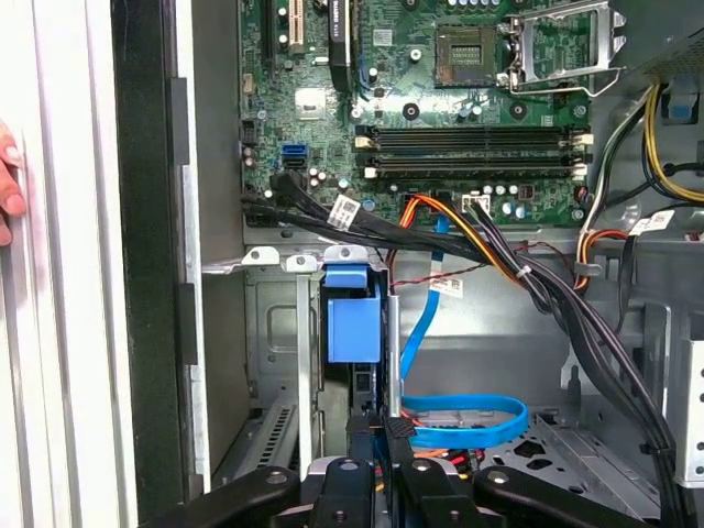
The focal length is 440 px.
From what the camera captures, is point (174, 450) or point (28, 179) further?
point (28, 179)

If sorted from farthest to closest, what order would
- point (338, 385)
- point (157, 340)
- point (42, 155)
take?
point (42, 155) > point (338, 385) > point (157, 340)

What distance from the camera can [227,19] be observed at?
276 mm

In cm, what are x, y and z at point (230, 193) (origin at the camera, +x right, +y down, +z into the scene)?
(-7.6, -4.9, 28.0)

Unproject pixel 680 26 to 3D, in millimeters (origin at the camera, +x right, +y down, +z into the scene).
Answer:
(175, -128, 229)

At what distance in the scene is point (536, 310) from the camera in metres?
0.335

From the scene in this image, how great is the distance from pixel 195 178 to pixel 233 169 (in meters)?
0.128

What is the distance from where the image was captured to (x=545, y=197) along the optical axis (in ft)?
1.017

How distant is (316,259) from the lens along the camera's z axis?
0.176 meters

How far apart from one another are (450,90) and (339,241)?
140 mm

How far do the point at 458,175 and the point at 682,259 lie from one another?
13.5cm

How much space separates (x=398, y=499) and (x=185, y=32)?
0.564 feet

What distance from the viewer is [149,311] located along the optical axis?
161 mm

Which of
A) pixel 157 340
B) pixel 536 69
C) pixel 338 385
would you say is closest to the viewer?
pixel 157 340

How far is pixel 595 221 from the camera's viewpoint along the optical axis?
1.042ft

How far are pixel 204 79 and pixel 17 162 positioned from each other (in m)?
0.208

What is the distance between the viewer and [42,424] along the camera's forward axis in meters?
0.350

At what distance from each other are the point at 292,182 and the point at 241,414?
160mm

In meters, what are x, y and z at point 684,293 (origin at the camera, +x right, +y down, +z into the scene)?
(0.170, 0.012, 0.218)

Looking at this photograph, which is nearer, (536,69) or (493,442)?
(493,442)

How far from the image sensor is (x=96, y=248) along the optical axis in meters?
0.339

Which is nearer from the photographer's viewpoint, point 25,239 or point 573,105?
point 573,105

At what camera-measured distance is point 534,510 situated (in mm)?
99
